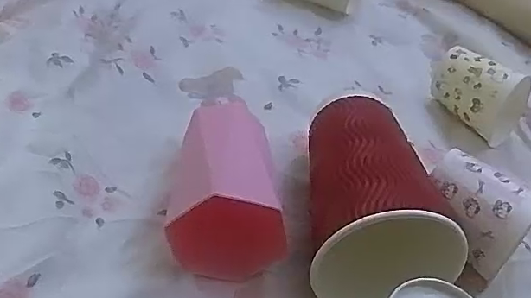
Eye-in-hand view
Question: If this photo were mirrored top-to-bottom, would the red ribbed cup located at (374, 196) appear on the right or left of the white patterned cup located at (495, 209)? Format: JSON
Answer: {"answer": "left"}

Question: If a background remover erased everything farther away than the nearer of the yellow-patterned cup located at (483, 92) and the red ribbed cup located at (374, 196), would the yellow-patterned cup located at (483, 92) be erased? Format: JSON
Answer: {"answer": "yes"}

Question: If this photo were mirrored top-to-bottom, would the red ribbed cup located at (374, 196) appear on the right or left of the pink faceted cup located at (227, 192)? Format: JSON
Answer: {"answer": "right"}

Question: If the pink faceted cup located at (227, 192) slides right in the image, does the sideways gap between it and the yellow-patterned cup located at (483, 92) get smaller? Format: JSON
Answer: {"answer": "yes"}

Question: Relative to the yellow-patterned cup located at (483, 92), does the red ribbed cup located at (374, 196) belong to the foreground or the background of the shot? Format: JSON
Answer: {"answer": "the foreground"}

